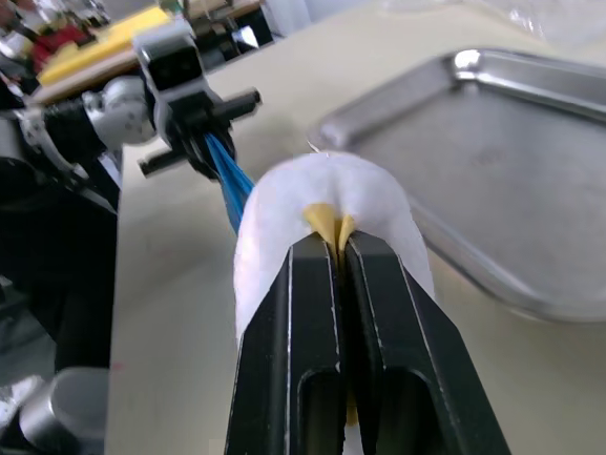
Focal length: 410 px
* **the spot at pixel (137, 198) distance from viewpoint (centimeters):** 43.2
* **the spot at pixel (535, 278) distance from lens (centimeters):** 20.9
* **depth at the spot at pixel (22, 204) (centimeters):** 42.8
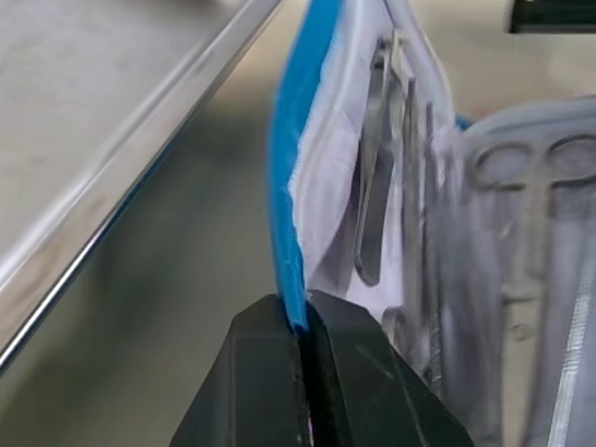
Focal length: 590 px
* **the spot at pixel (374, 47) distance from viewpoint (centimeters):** 14.1
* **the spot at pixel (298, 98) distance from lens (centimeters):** 10.6
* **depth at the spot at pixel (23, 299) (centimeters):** 12.2
